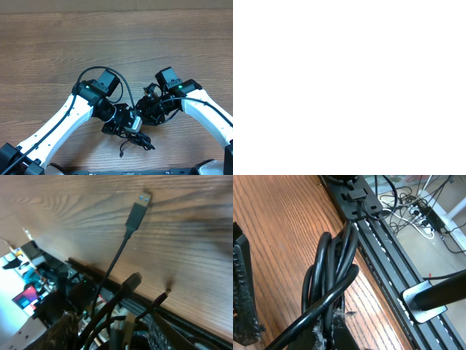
Operator: The point at 288,322 or the point at 247,247, which one's closer?
Robot: the point at 247,247
Operator: Find the depth of the point at 247,221. Give it in m.
Robot: about 0.286 meters
Operator: How far away does the point at 370,207 sit from the point where this was shot (m)?
Robot: about 0.313 meters
Operator: Between the point at 375,302 and the point at 370,207, what's the distance (m)?
Robot: about 0.150 meters
Operator: closer one? the point at 458,335 / the point at 451,237
Robot: the point at 458,335
Operator: Work out how far the point at 375,302 is from the camera's viewpoint. Give it in m.
Robot: about 0.279 meters
